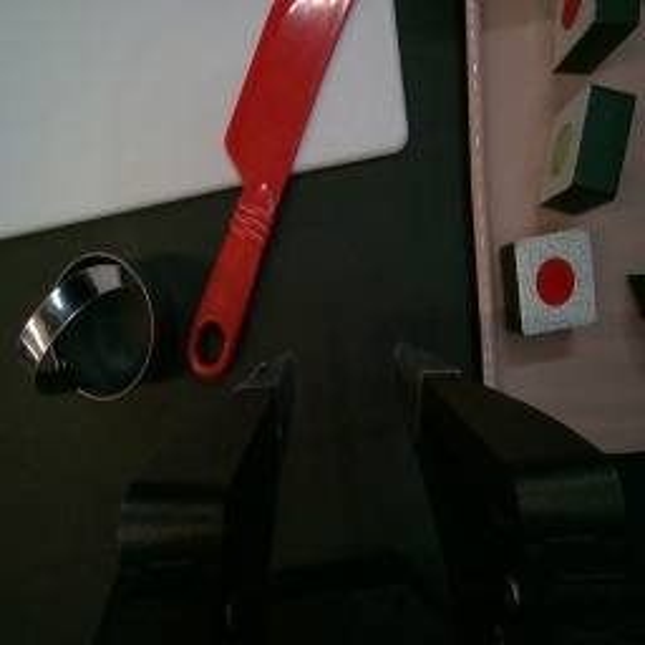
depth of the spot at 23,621 0.233 metres
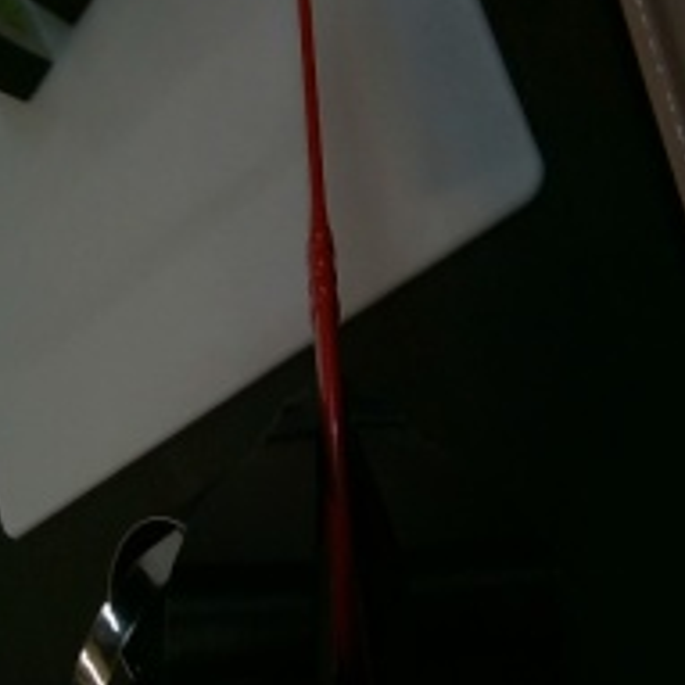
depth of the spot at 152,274 0.241 metres
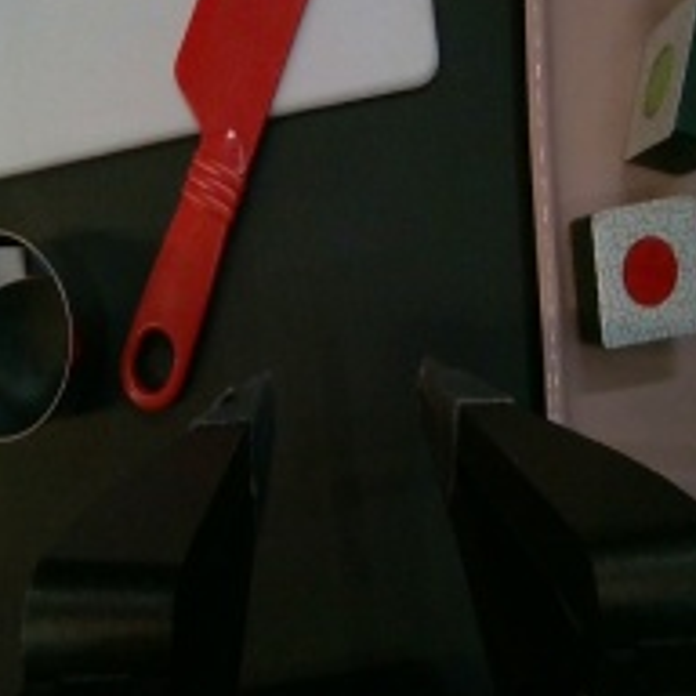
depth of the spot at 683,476 0.222 metres
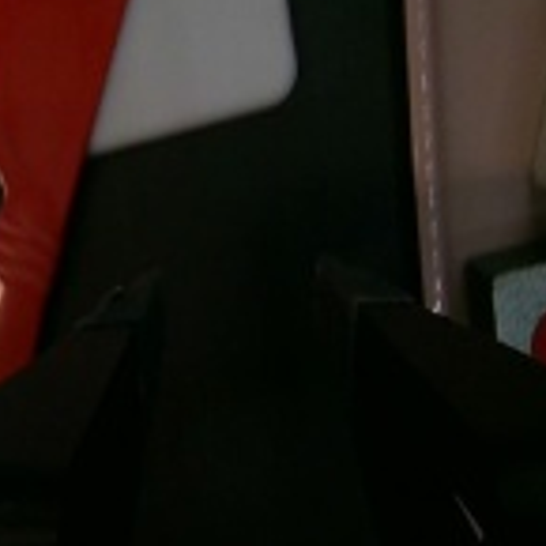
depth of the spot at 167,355 0.188 metres
